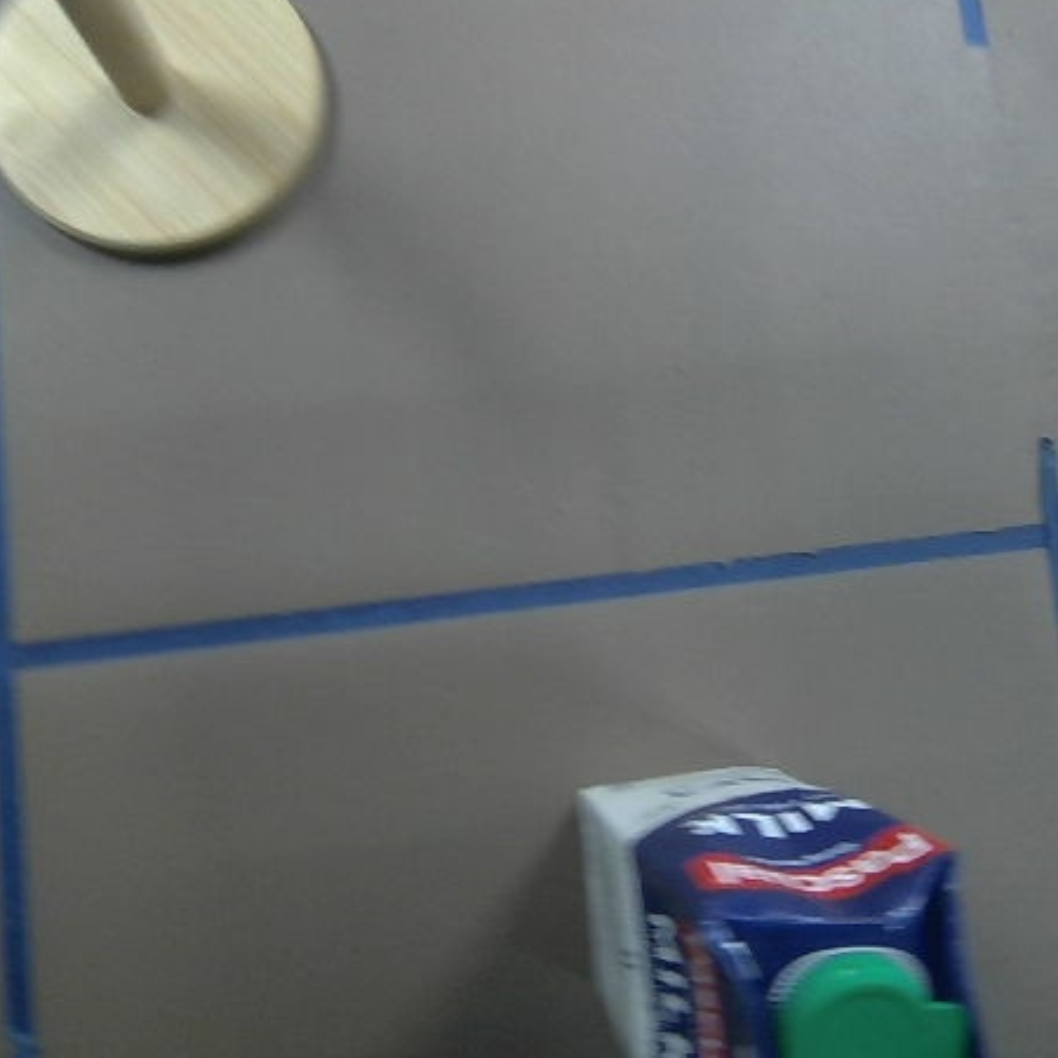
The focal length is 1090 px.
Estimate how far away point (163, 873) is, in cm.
38.9
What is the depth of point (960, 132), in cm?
45.2
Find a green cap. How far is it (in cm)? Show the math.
Location: (875, 1012)
Edge pixels: (781, 1005), (958, 1005)
Size in pixels = 958 - 781 = 177 px
Real size ≈ 4.0 cm
Depth = focal length · real size / size in pixels = 1090 · 4.0 / 177 = 24.6 cm
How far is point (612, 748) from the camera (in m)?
0.408
